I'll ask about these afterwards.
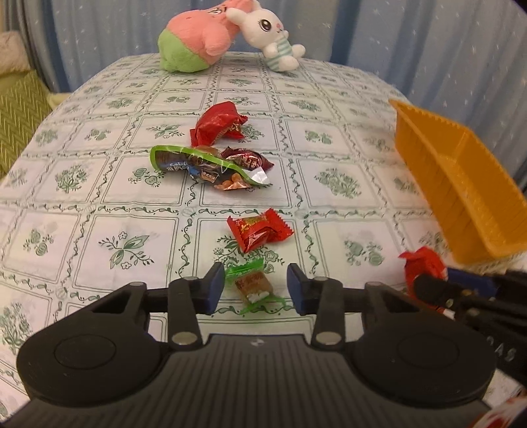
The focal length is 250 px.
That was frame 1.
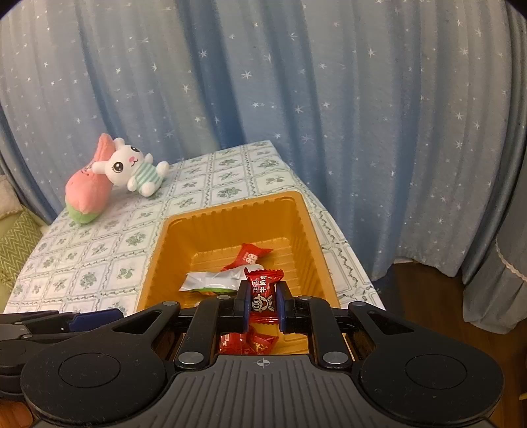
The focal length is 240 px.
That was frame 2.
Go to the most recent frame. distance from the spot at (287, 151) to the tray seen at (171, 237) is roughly 572 millimeters
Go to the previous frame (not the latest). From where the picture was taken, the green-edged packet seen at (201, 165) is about 214 millimeters away.
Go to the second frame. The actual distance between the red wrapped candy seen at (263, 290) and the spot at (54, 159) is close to 1330 millimeters.
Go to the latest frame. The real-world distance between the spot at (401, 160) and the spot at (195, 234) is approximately 719 millimeters.
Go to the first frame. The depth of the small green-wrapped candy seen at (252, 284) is 160 millimeters.
